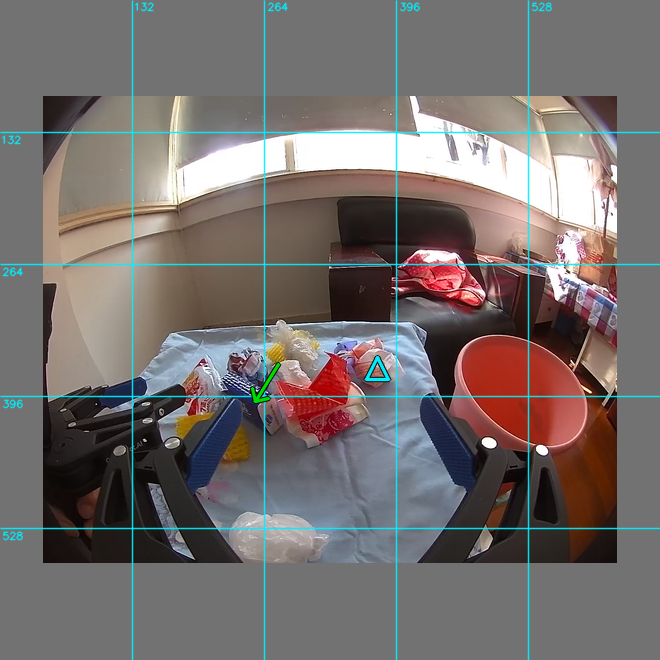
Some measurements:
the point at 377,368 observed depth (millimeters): 262
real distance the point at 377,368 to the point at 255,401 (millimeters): 146
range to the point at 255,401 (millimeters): 203
